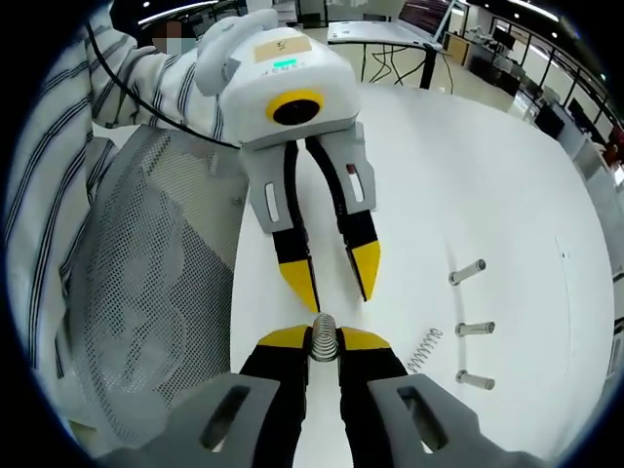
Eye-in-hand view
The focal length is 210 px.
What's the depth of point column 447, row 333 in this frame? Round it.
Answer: 0.18 meters.
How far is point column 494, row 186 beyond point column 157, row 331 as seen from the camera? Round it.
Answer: 0.10 meters.
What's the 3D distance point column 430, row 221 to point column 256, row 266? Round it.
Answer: 0.22 meters.
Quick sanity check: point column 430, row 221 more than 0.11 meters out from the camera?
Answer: Yes.
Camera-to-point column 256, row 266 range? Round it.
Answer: 0.23 meters.
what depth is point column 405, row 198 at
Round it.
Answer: 0.26 meters.
